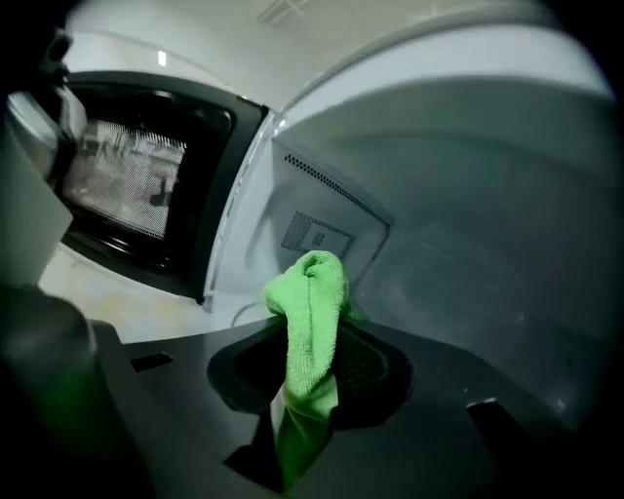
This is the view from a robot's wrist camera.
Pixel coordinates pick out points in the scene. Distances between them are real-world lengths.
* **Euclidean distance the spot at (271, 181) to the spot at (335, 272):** 9.7 centimeters
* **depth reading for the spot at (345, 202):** 18.6 centimeters
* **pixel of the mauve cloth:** not in the image
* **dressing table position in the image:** dressing table not visible
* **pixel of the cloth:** (312, 291)
